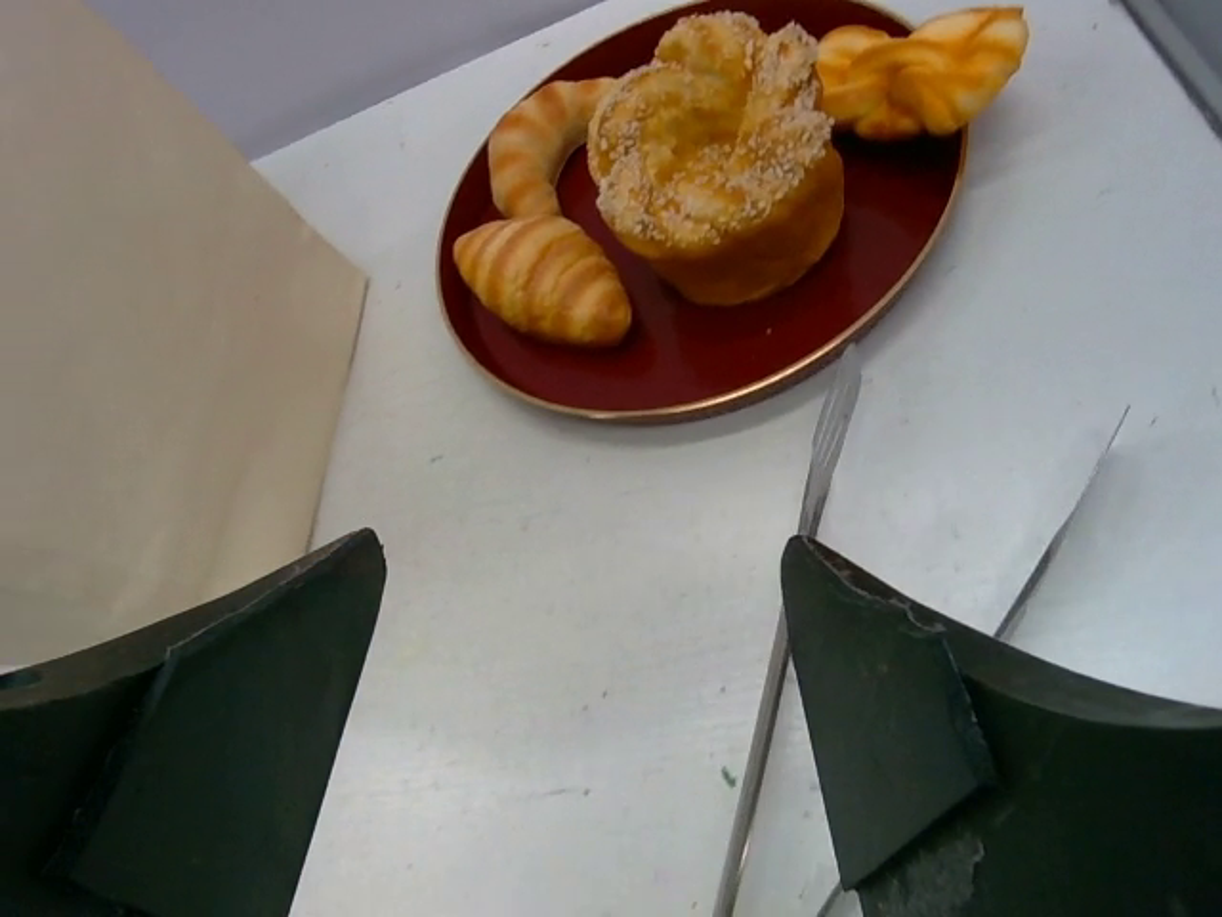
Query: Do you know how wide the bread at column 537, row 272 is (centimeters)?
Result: 6.4 cm
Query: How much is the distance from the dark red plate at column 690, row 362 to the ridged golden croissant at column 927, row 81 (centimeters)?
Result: 16.7 cm
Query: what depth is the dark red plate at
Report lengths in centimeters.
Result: 38.3 cm
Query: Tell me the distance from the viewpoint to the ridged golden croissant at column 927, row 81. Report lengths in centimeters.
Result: 33.8 cm
